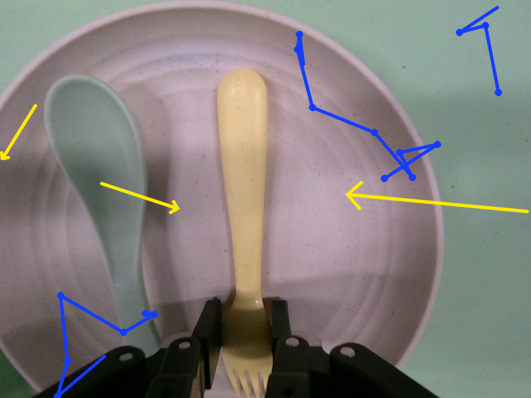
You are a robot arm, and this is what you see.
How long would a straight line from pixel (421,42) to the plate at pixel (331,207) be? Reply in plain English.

Looks like 0.084 metres.

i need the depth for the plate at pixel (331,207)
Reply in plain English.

Around 0.152 metres.

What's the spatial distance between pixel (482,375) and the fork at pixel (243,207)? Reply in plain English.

That's roughly 0.158 metres.

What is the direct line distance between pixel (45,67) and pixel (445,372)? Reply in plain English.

Somewhere around 0.234 metres.

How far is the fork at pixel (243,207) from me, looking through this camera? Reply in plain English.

Somewhere near 0.138 metres.

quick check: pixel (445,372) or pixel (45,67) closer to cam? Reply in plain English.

Pixel (45,67) is closer.

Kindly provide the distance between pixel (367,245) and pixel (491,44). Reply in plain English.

Straight line: 0.105 metres.

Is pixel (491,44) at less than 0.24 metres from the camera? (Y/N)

Y

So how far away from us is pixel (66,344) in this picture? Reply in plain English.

That's 0.155 metres.

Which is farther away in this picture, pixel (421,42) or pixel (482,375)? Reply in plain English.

pixel (482,375)

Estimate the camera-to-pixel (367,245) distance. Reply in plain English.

I'd estimate 0.155 metres.

